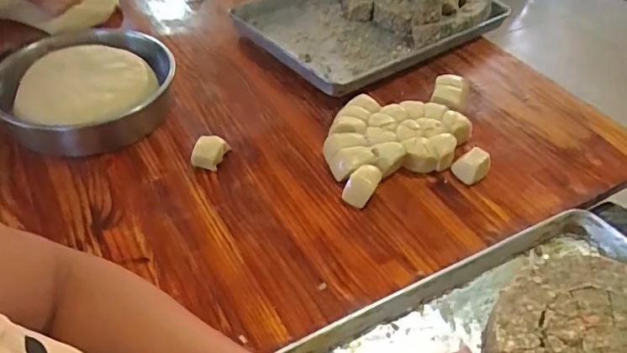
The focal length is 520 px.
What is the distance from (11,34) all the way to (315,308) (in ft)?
3.246

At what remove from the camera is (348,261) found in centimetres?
77.2

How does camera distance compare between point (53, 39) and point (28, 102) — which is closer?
point (28, 102)

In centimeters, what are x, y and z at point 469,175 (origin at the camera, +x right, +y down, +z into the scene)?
(27.4, -0.2, 90.8)

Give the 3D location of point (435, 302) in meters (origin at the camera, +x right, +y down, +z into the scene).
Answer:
(0.179, 0.184, 0.759)

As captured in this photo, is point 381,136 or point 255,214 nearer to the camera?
point 255,214

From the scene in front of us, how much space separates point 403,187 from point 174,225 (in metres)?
0.384

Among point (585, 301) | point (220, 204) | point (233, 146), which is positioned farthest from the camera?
point (233, 146)

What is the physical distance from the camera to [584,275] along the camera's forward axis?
0.744 m

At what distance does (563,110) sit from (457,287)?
0.522 m

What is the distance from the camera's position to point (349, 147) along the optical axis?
0.898 m

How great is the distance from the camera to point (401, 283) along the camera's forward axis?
2.420ft

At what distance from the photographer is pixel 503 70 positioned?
117.9cm

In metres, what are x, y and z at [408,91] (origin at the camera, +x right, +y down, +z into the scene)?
(0.200, -0.178, 1.082)

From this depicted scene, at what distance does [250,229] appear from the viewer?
0.795 metres

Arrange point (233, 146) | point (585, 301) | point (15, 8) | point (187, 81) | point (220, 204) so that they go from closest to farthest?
point (585, 301), point (220, 204), point (233, 146), point (187, 81), point (15, 8)

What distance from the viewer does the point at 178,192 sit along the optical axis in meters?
0.860

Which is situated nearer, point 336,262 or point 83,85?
point 336,262

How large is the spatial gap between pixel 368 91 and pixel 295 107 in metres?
0.150

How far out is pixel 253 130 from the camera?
39.79 inches

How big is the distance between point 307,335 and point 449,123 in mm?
487

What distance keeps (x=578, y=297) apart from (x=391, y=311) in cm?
26.3

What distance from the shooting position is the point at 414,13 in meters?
1.230
